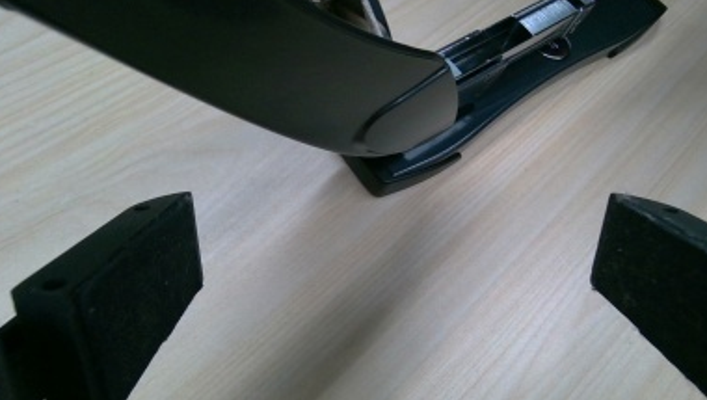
### How far is the surface at <21, 348> to the surface at <551, 266>?
A) 39.7cm
B) 19.4cm
C) 81.3cm
B

### distance from the surface at <105, 328> to the surface at <441, 159>?
A) 16.2cm
B) 31.1cm
A

### I wonder if the surface at <423, 133> is further away from the camera than the surface at <441, 159>.
A) No
B) Yes
A

### Which one is more in the foreground, the surface at <551, 266> or the surface at <21, 348>?
A) the surface at <21, 348>
B) the surface at <551, 266>
A

### What's the camera depth reading for the surface at <573, 144>?
A) 21.8cm
B) 11.1cm
A

### Estimate the distance from the camera to the surface at <501, 185>.
A) 29.9cm
B) 43.9cm
C) 20.4cm
C

### Depth to the surface at <105, 328>, please.
A) 1.7cm
B) 2.6cm
C) 4.0cm
D) 6.2cm
D

